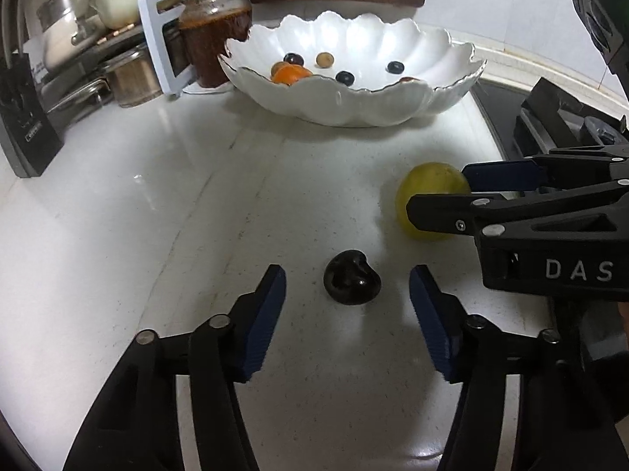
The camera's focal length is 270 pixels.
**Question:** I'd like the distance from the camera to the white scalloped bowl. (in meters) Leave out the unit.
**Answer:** 0.350

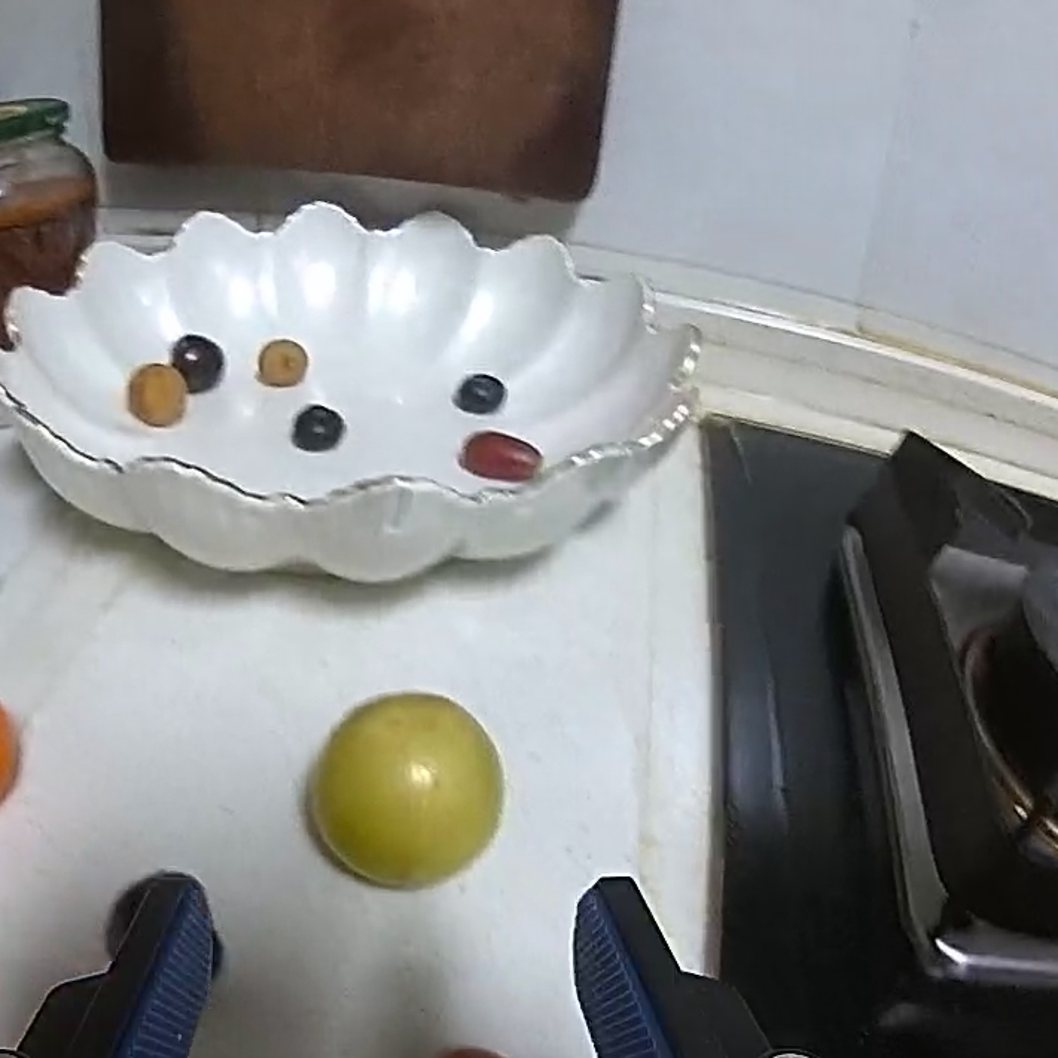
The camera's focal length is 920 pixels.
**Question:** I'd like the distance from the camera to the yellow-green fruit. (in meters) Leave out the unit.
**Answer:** 0.210

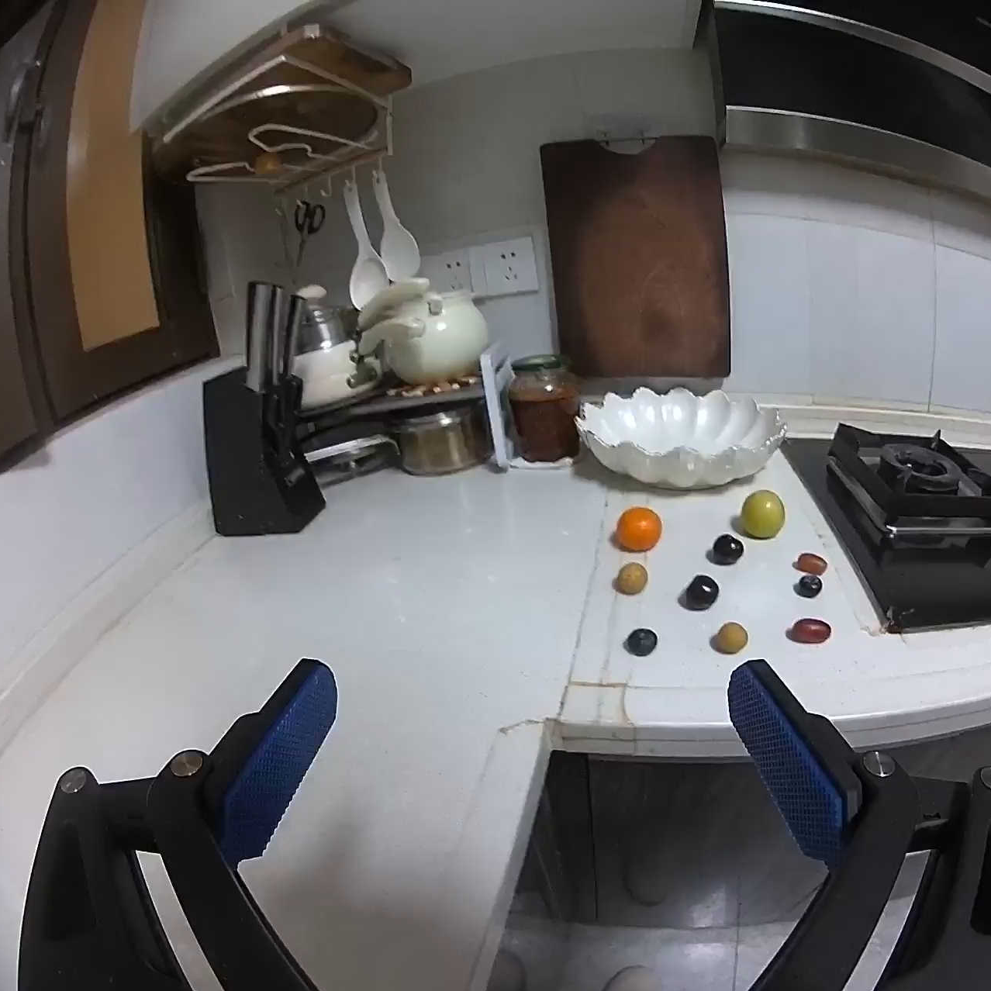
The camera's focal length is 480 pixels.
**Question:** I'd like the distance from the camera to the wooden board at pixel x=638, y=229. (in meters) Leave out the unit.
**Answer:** 0.587

